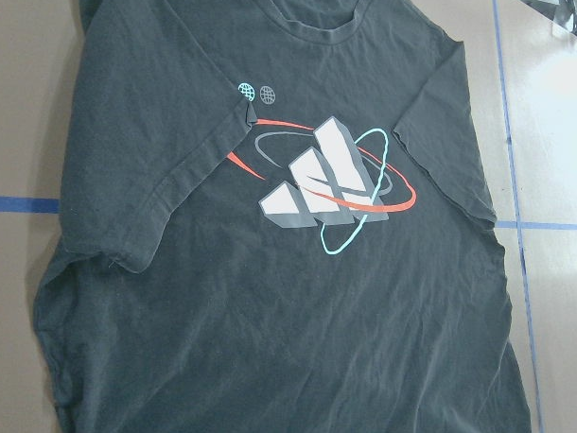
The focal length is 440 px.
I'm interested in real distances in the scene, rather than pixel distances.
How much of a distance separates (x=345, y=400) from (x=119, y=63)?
0.35m

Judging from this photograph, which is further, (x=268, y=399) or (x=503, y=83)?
(x=503, y=83)

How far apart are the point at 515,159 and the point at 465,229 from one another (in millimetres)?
196

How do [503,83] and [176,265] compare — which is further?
[503,83]

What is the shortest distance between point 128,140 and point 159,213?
0.06 meters

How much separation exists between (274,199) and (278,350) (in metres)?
0.14

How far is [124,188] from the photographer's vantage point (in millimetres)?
309

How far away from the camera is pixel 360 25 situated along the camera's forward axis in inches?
20.08

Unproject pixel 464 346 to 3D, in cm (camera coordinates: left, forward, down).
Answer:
(-21.9, 54.3, 16.1)

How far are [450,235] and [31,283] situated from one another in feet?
1.51

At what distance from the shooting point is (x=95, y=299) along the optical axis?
304 millimetres

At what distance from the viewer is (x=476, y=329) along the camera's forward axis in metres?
0.56

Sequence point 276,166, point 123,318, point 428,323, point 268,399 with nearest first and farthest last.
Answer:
point 123,318 < point 268,399 < point 276,166 < point 428,323

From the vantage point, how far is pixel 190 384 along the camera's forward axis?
335mm

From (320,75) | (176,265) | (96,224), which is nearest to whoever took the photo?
(96,224)

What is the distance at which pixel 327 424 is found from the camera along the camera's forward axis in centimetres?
40.4

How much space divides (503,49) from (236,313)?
2.077 ft

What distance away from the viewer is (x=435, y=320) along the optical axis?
518 millimetres

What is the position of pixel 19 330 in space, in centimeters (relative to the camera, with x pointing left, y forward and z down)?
(17.1, 28.0, 7.3)

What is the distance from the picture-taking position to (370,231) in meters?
0.48

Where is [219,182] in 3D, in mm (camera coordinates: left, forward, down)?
(59, 376, -29)

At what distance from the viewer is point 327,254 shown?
43.5 centimetres

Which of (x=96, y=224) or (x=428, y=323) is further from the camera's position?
(x=428, y=323)
